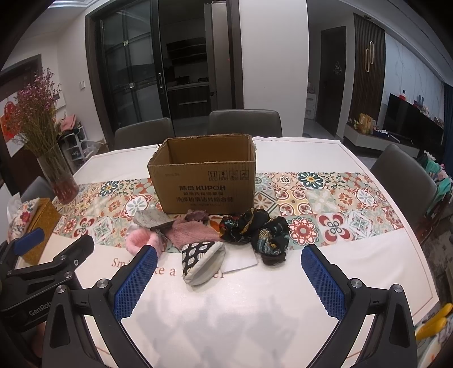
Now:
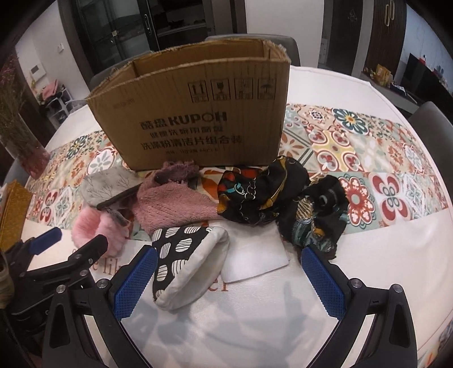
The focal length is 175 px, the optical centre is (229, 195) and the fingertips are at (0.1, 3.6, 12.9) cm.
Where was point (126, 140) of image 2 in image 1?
[167, 194]
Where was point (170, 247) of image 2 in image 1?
[195, 250]
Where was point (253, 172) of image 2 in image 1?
[238, 217]
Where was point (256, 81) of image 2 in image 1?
[239, 172]
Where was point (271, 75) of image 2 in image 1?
[246, 168]
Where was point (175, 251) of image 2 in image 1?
[198, 251]
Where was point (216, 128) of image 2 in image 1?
[220, 193]
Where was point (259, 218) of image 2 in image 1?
[240, 238]
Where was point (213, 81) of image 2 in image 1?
[219, 171]
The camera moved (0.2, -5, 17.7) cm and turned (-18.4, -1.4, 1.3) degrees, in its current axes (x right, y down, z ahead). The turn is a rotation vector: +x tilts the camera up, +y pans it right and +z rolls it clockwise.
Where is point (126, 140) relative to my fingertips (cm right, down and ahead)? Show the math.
Same point in image 1: (167, 194)
Lens distortion: too large to triangulate
Depth ≈ 19.5 cm
Right of the camera ≈ -13.7 cm
Down from the camera ≈ -7.2 cm
From the fingertips = (right, down, depth) − fingertips = (-13.7, -7.2, 19.5) − (0.1, 3.6, 12.9) = (-13.8, -10.8, 6.6) cm
Between the fingers? no
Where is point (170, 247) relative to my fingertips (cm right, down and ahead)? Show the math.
Same point in image 1: (195, 250)
Lens distortion: small
With the camera's turn undone = (195, 250) rotated by (18.4, 1.4, -1.3) degrees = (201, 193)
Parallax in y = 193 − 247 = -54 px
Pixels from centre = 193 − 195 = -2 px
Depth = (focal length × move down − pixels from centre × move ahead) ÷ parallax = (175 × (-5) − (-2) × 17.7) ÷ (-54) = (-875 − (-35.4)) ÷ (-54) = -839.6 ÷ (-54) = 15.5 cm
Right of the camera ≈ -5.6 cm
Down from the camera ≈ 5.1 cm
From the fingertips = (right, down, depth) − fingertips = (-5.6, 5.1, 15.5) − (0.1, 3.6, 12.9) = (-5.7, 1.5, 2.6) cm
Between the fingers? no
